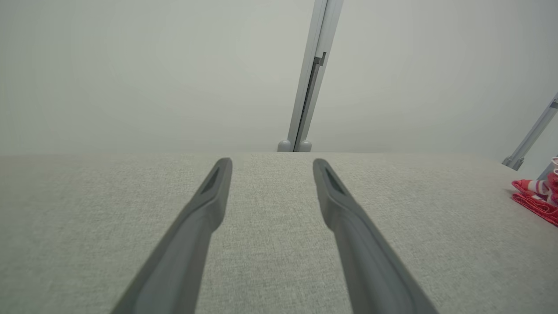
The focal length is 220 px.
Is distance camera to point (374,235) smaller than 10 centimetres? Yes.
Depth reading at point (415,92)? Round it. Say it as you would aloud. Sixty-eight centimetres.
Distance from camera to point (433,107): does it exceed 100 centimetres? No.
